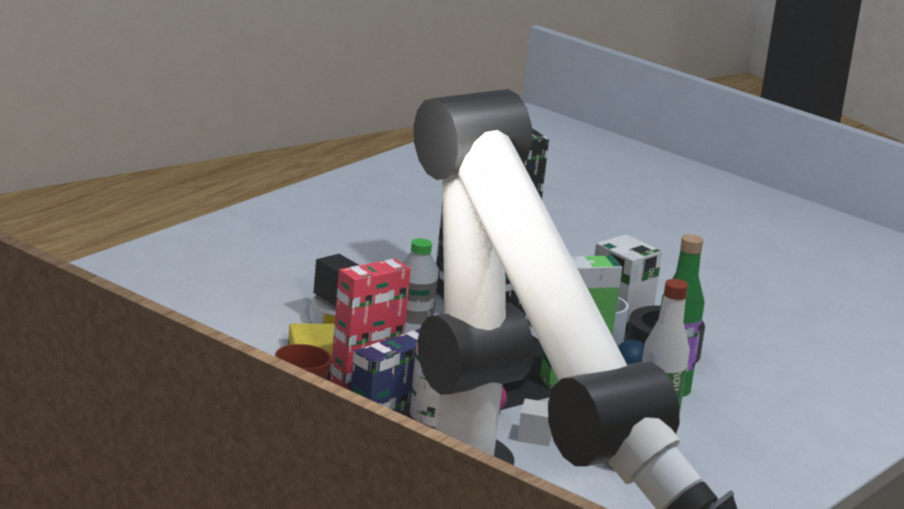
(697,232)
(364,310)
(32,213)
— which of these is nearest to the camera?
(364,310)

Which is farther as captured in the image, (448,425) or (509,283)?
(509,283)

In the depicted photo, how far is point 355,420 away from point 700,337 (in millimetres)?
824

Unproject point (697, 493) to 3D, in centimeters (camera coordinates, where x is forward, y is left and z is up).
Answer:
(246.7, -26.7, -25.9)

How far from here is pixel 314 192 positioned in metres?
3.761

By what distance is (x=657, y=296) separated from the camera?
11.506 ft

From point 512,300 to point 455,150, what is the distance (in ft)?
1.970

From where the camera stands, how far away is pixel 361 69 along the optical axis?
6241 mm

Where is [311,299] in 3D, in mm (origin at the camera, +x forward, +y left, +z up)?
(3298, 204, -65)

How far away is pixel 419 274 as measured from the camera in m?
3.263

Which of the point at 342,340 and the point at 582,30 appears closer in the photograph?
the point at 342,340

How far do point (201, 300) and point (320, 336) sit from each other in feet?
0.777

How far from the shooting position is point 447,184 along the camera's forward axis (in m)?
2.776

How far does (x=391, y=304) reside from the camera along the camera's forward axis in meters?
3.067

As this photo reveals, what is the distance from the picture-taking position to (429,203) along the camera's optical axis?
376.8cm

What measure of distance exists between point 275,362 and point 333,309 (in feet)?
1.903

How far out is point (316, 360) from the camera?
303.9 cm
